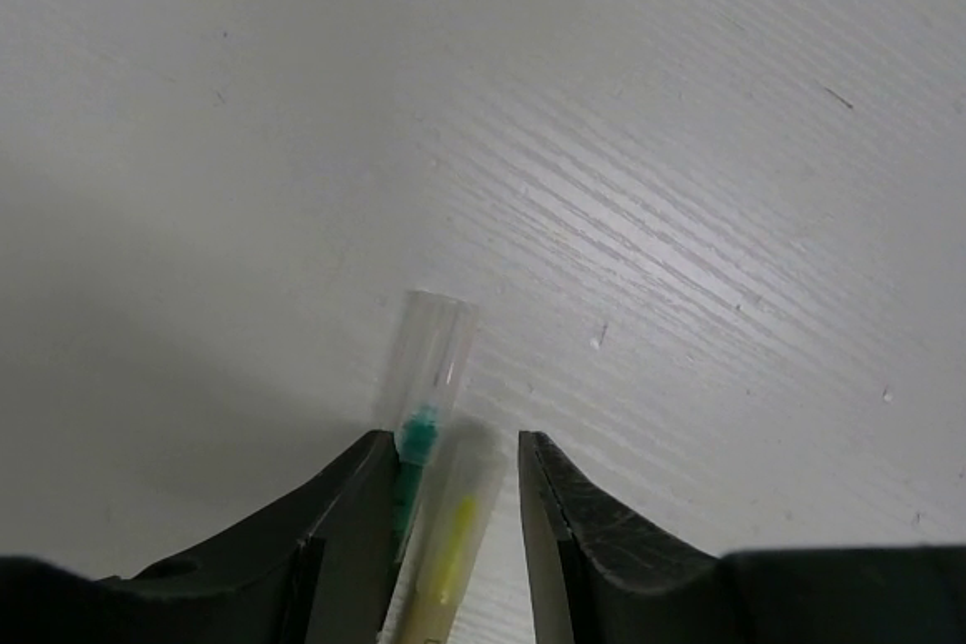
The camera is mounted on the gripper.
Looking at this photo, what's the depth of the yellow pen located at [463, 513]? Give it in cm. Just the number. 16.6
